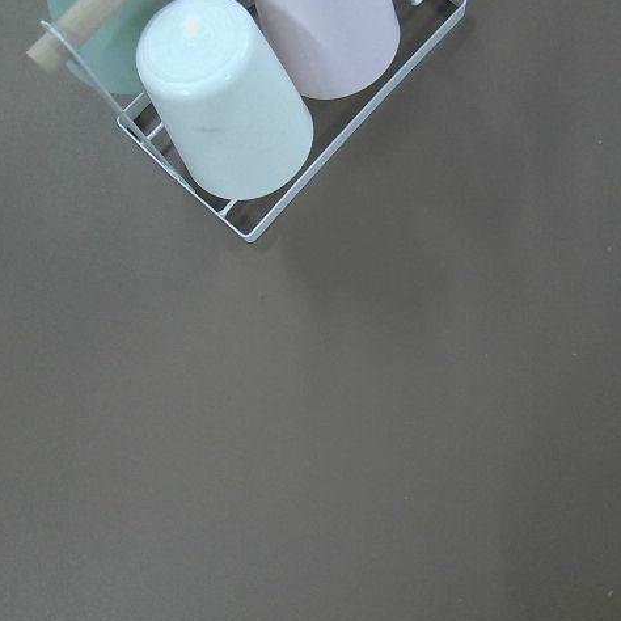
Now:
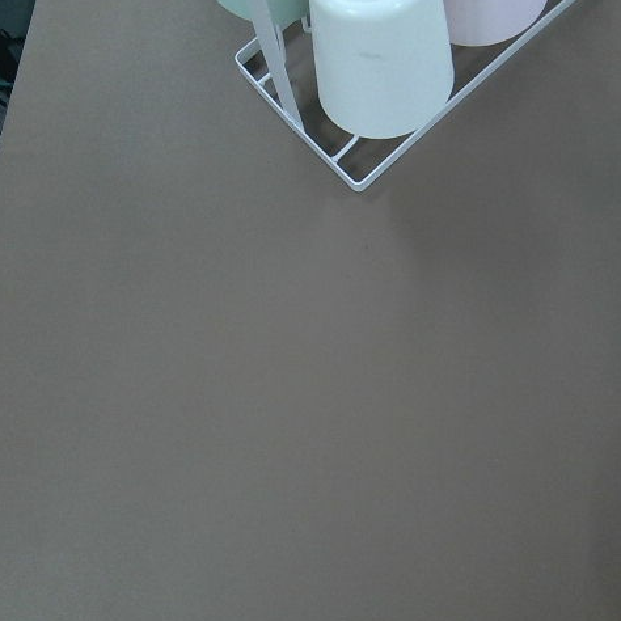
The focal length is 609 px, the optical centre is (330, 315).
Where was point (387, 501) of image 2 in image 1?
[301, 550]
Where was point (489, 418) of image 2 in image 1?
[395, 457]
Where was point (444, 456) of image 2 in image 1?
[354, 499]
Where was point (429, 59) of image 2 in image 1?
[273, 125]
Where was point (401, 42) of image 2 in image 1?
[237, 115]
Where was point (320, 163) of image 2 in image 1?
[211, 216]
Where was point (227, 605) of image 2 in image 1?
out of view
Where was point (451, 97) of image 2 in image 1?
[333, 140]
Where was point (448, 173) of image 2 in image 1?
[337, 216]
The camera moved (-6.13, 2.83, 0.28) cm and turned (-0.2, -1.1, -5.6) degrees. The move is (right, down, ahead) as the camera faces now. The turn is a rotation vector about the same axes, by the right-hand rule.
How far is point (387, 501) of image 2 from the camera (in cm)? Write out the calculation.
Match in image 1: (301, 550)
Lens distortion: small
Corrected for the turn = (301, 550) rotated by (0.2, 1.1, 5.6) degrees = (290, 544)
Shift in x = 290 - 387 = -97 px
Pixels from centre = 290 - 330 = -40 px
Depth = (focal length * move right - pixels from centre * move ahead) / shift = (609 * (-6.13) - (-40) * 0.28) / (-97) = (-3733.17 - (-11.2)) / (-97) = -3721.97 / (-97) = 38.4 cm
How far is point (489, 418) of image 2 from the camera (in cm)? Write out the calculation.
Match in image 1: (395, 457)
Lens distortion: small
Corrected for the turn = (395, 457) rotated by (0.2, 1.1, 5.6) degrees = (393, 461)
Shift in x = 393 - 489 = -96 px
Pixels from centre = 393 - 330 = 63 px
Depth = (focal length * move right - pixels from centre * move ahead) / shift = (609 * (-6.13) - 63 * 0.28) / (-96) = (-3733.17 - 17.64) / (-96) = -3750.81 / (-96) = 39.1 cm
